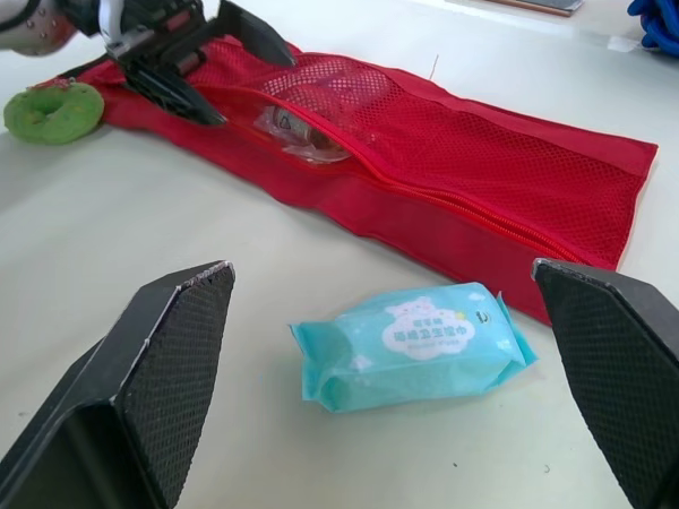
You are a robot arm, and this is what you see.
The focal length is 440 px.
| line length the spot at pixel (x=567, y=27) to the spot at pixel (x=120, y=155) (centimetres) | 45.7 |
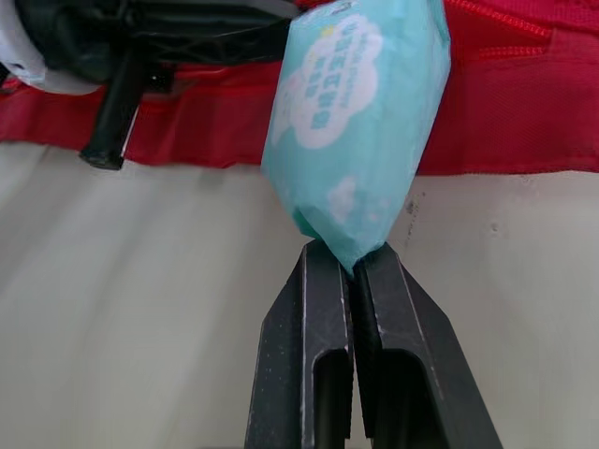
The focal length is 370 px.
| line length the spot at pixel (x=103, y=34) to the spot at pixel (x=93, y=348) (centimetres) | 13.0 |
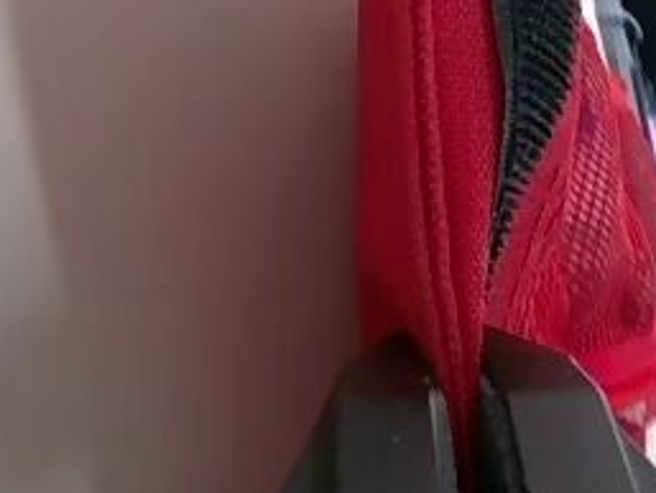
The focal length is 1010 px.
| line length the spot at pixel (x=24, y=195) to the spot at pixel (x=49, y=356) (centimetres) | 1.6 |
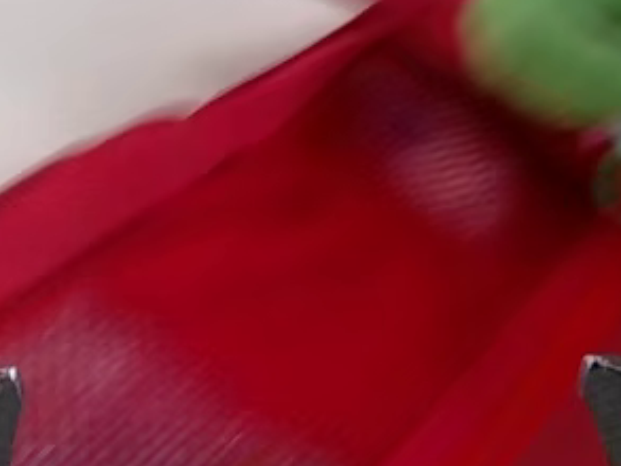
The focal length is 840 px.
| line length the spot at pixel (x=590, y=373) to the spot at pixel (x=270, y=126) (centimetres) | 17.0 |
